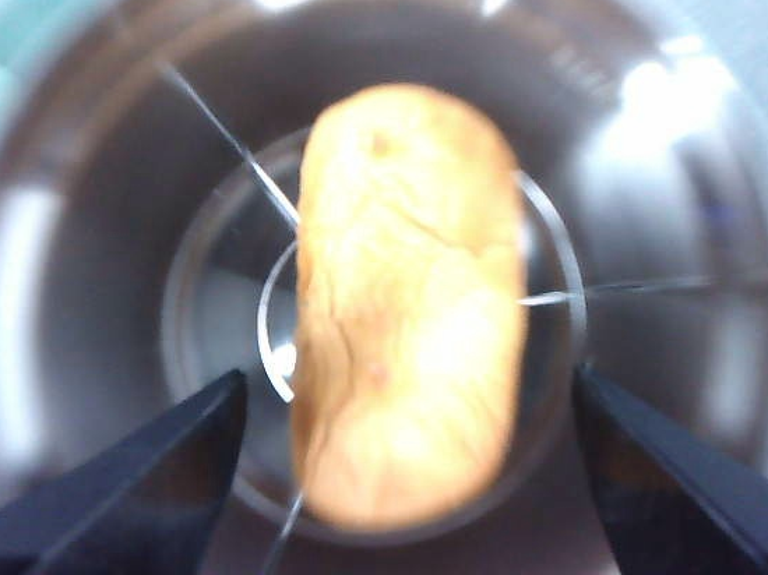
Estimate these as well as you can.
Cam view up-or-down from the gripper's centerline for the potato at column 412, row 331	up
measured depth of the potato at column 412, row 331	120 mm
